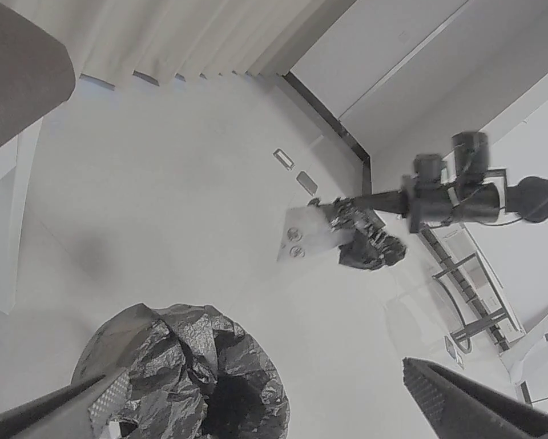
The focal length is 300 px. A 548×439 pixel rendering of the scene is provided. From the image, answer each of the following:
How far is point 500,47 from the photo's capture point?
1956mm

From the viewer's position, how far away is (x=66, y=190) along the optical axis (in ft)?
1.843

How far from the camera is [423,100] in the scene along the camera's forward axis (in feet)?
7.802

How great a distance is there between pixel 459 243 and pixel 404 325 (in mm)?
1634

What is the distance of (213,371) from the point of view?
0.339 m

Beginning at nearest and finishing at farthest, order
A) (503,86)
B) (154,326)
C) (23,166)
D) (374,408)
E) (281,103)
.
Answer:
(23,166)
(154,326)
(374,408)
(503,86)
(281,103)

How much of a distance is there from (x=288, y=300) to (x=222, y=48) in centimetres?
113.6

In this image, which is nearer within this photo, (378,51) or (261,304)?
(261,304)

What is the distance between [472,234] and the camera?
8.451 feet

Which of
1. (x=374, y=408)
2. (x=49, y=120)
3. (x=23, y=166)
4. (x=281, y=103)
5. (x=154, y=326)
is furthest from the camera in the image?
(x=281, y=103)

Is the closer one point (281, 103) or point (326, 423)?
point (326, 423)

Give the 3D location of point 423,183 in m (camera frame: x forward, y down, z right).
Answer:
(0.376, -0.049, 0.203)

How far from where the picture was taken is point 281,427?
0.320 m

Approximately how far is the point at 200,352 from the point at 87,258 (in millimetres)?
354

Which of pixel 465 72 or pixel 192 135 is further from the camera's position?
pixel 465 72

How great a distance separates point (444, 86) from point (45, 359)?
301.1 centimetres

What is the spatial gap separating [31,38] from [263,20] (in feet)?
4.816

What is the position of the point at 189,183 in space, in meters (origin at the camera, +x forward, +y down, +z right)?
(0.870, -0.111, -0.255)

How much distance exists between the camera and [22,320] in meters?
0.371

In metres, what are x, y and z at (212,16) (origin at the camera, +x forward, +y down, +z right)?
(0.890, -0.710, -0.206)

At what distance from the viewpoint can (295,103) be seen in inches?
91.58

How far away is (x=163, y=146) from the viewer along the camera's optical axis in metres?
0.880

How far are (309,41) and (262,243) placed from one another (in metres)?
2.060
